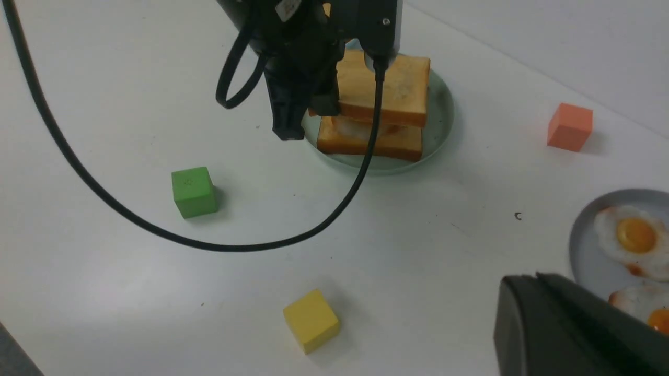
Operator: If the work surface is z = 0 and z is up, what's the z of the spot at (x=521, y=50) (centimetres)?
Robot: Relative to the work surface, the height of the spot at (x=521, y=50) is 1.5 centimetres.
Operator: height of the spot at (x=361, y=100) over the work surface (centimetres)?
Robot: The spot at (x=361, y=100) is 6.1 centimetres above the work surface.
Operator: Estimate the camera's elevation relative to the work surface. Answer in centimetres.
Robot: The lens's height over the work surface is 42.6 centimetres.
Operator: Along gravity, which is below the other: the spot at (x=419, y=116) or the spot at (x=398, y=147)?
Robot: Of the spot at (x=419, y=116) and the spot at (x=398, y=147), the spot at (x=398, y=147) is lower.
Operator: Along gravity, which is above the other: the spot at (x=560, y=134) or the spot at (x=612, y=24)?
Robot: Of the spot at (x=560, y=134) and the spot at (x=612, y=24), the spot at (x=612, y=24) is higher.
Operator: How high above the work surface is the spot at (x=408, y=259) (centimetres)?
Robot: The spot at (x=408, y=259) is 0.0 centimetres above the work surface.
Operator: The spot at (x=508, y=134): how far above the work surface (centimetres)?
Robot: Measured up from the work surface, the spot at (x=508, y=134) is at 0.0 centimetres.
